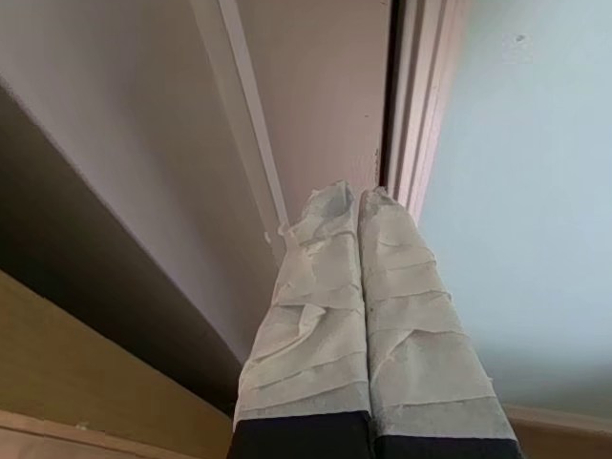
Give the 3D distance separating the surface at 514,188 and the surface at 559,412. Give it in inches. 23.9 in
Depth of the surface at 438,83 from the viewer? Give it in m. Maybe 0.255 m.
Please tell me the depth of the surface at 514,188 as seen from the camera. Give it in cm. About 34.5 cm from the camera.
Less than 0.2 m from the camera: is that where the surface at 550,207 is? No.
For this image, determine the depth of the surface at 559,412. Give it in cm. Roughly 84.1 cm from the viewpoint.
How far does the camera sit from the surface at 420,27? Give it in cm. Its depth is about 22.6 cm.
